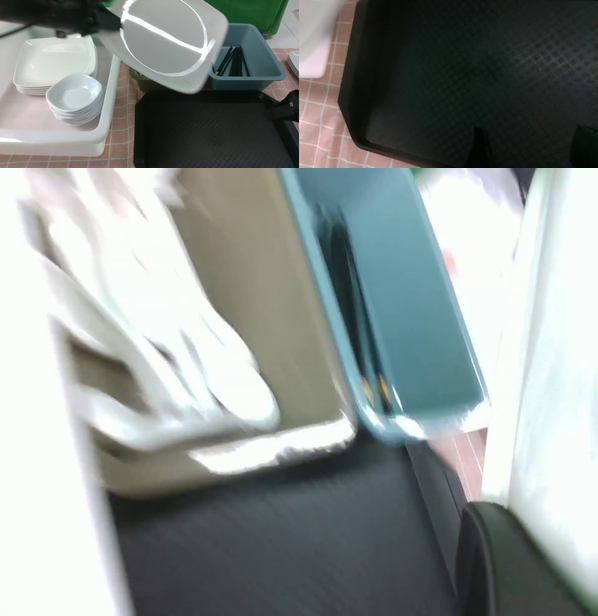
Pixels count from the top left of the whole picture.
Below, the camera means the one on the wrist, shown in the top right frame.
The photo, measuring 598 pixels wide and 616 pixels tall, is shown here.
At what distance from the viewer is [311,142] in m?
0.41

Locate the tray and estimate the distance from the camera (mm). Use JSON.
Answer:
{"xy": [462, 70], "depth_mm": 320}

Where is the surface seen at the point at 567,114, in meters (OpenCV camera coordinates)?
(0.145, 0.034, 0.271)

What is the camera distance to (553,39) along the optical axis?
28.2 centimetres

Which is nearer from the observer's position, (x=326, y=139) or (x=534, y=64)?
(x=534, y=64)

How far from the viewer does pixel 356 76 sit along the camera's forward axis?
0.35m

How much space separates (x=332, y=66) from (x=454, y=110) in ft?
0.85

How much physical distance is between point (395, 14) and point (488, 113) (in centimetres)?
23.1

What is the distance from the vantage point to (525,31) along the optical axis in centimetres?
29.5

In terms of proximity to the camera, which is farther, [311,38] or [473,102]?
[311,38]

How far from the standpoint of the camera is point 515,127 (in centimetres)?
29.0

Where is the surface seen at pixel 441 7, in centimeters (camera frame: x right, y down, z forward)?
(-1.9, -12.9, 34.0)

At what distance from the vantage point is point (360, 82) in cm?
35.5

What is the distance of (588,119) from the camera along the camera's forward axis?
26.3 cm

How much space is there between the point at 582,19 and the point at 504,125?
17.1 centimetres

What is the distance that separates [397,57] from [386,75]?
0.04 metres

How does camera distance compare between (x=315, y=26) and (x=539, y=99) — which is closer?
(x=539, y=99)

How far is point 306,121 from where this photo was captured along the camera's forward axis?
422 millimetres
